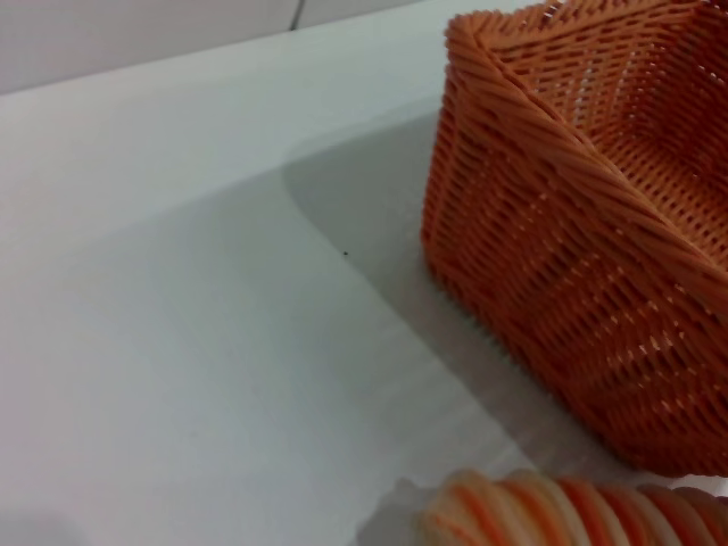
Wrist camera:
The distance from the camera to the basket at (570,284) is 22.8 cm.
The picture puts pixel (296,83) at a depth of 34.4 cm.
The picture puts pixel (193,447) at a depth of 20.7 cm.
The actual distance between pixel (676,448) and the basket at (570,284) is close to 6.3 cm.
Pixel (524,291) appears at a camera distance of 24.7 cm.
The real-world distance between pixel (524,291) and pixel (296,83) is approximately 16.6 cm.
